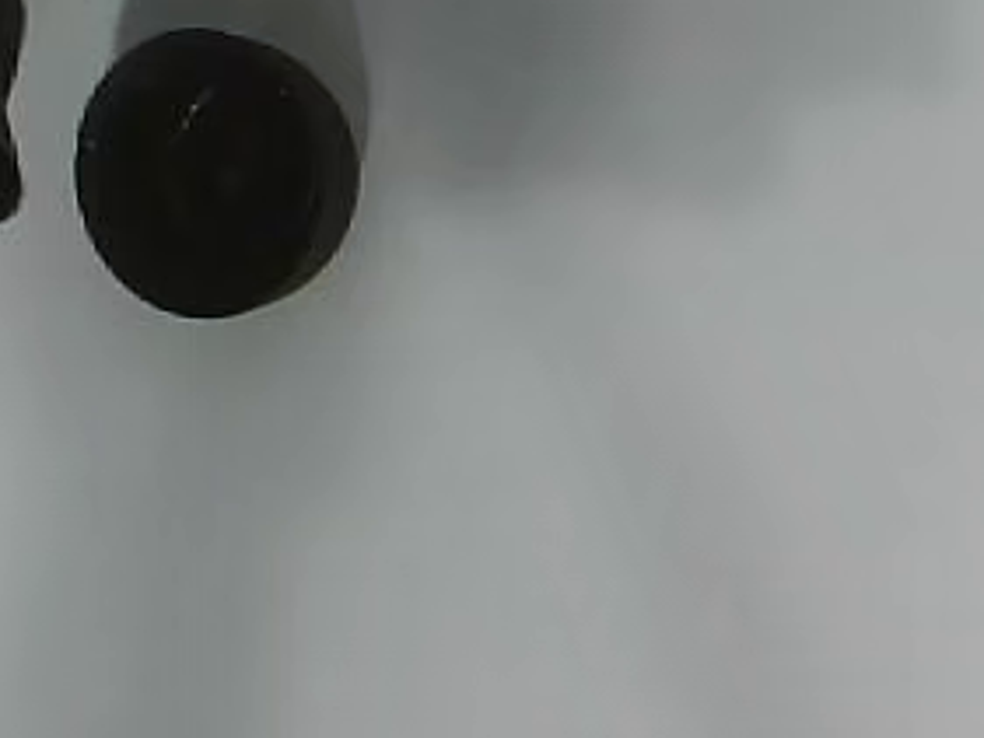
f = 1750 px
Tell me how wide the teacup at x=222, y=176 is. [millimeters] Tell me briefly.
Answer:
Measured across, the teacup at x=222, y=176 comes to 49 mm.
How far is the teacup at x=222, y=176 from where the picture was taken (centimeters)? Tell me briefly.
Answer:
The z-distance from the camera to the teacup at x=222, y=176 is 32.4 cm.
